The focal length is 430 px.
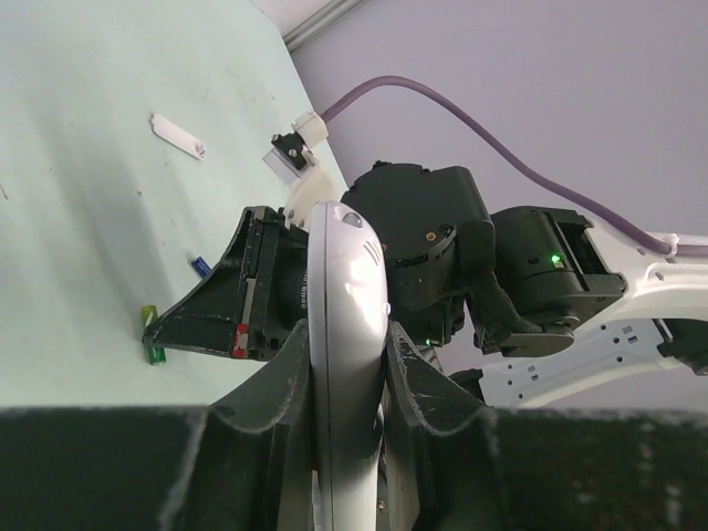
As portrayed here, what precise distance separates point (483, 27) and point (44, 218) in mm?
824

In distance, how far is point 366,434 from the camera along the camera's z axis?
0.373 ft

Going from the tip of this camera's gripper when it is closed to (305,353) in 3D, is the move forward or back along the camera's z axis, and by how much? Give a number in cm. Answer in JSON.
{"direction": "back", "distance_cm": 3.6}

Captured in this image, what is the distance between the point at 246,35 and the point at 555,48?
549 millimetres

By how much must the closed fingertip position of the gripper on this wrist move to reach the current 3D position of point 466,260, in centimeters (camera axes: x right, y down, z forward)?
(5.9, -2.2, 7.7)

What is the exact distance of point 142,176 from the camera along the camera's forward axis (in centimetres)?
36.5

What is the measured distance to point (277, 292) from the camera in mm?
267

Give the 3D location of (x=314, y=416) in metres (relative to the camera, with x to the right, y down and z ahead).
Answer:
(-0.011, 0.037, 0.109)

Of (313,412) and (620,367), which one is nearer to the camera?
(313,412)

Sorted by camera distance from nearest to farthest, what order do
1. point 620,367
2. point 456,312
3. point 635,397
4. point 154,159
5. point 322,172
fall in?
point 456,312 < point 322,172 < point 154,159 < point 620,367 < point 635,397

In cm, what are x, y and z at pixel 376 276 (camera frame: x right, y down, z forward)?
(0.5, 0.2, 11.1)

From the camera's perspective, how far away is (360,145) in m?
0.924

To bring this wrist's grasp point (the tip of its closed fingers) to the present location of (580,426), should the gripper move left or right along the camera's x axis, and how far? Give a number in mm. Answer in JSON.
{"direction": "right", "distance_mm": 20}

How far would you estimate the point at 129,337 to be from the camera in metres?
0.290

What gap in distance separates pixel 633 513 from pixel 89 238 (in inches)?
13.13

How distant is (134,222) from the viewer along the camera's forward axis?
0.334m

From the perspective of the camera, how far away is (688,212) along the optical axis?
714 millimetres

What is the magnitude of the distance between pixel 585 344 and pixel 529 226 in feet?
0.856

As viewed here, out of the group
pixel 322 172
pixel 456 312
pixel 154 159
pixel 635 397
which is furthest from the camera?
pixel 635 397

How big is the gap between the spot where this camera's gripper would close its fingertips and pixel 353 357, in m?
0.043

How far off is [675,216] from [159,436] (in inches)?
34.96

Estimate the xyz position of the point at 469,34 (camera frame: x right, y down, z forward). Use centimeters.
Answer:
(21.6, -45.3, 82.9)

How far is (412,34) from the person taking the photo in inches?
34.25

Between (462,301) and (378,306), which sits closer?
(378,306)

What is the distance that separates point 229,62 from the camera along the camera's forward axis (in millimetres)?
621

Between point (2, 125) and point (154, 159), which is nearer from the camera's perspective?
point (2, 125)

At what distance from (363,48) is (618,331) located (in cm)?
75.7
